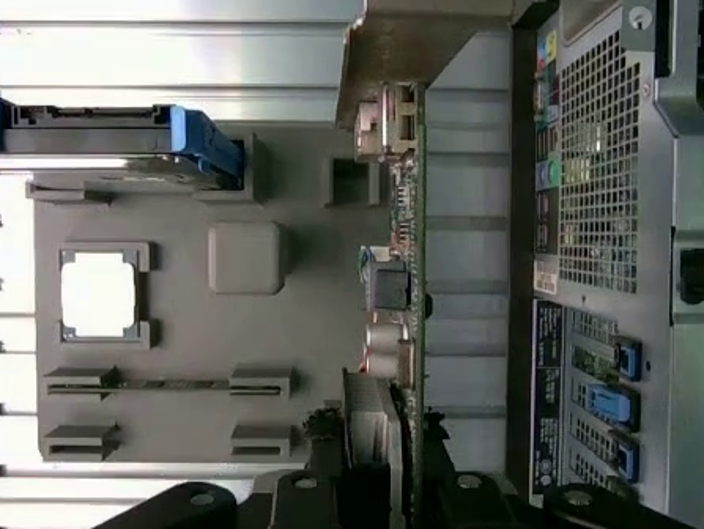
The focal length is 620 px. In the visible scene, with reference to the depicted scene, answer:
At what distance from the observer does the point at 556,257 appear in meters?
0.338

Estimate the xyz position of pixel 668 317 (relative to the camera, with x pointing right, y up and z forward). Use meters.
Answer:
(0.114, -0.019, 0.224)

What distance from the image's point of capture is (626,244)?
0.843 feet

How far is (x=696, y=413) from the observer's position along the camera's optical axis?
0.224 meters

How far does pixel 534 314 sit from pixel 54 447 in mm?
298

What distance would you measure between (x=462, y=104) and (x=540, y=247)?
0.101 metres

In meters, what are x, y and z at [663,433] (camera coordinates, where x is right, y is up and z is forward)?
(0.114, -0.062, 0.229)

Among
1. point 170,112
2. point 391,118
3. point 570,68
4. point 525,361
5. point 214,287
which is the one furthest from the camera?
point 525,361

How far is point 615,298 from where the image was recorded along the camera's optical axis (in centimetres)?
26.7

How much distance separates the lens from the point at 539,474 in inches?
14.83

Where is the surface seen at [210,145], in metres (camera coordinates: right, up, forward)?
(-0.058, 0.048, 0.251)

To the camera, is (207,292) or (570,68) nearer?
(570,68)

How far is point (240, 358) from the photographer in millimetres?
384

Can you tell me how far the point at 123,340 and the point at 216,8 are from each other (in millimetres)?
211

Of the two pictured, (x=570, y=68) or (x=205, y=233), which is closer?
(x=570, y=68)

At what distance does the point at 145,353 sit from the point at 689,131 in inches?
12.30

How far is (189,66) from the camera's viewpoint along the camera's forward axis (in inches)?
14.99

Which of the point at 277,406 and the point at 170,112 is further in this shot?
the point at 277,406

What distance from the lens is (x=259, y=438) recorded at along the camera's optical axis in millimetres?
366

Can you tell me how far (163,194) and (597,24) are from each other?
0.842 feet

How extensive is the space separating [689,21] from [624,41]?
25 millimetres

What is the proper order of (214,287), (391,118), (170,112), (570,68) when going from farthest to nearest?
(570,68) > (214,287) > (170,112) > (391,118)

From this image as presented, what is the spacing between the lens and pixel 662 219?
0.228 metres
